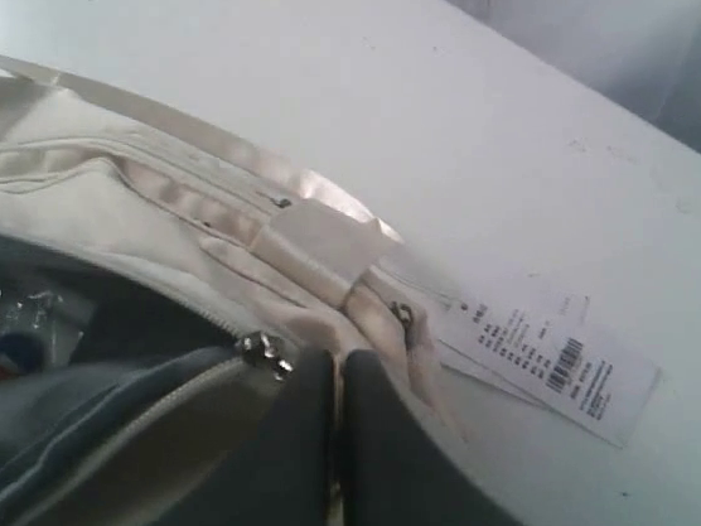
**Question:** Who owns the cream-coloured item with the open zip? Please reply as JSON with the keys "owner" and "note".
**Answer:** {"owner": null, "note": "The photo can't show who owns it."}

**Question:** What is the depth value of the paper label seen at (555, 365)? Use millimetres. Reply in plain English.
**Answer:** That's 347 mm.

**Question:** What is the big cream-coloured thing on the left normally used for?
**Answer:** Carrying and storing belongings

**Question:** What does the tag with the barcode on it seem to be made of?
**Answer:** Paper or thin card

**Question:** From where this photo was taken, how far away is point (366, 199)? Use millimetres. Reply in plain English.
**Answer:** Maybe 397 mm.

